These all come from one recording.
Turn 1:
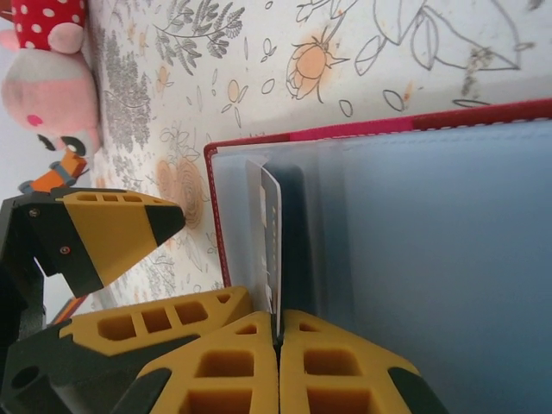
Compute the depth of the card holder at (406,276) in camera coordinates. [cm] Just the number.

8.4

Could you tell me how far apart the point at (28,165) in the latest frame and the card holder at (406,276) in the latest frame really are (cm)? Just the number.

61.7

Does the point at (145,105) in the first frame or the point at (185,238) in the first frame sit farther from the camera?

point at (145,105) in the first frame

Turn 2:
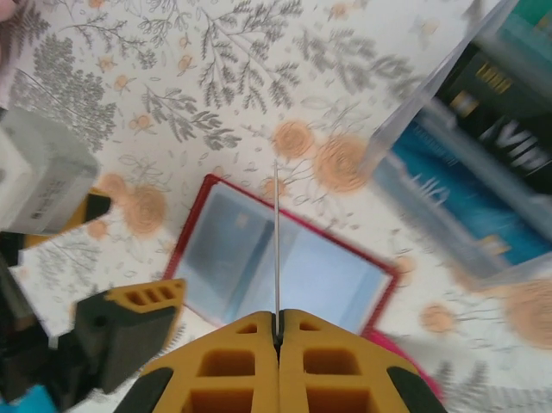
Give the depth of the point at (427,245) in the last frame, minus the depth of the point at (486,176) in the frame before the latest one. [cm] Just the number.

14.9

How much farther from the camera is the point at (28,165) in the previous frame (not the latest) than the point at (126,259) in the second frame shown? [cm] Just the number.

23.0

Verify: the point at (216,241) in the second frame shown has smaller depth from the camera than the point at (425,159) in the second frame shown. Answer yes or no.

no

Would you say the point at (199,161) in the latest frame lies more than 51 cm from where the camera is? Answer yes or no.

no

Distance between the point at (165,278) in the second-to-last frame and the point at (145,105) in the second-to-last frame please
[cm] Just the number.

13.1

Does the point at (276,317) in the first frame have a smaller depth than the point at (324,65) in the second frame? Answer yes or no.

yes

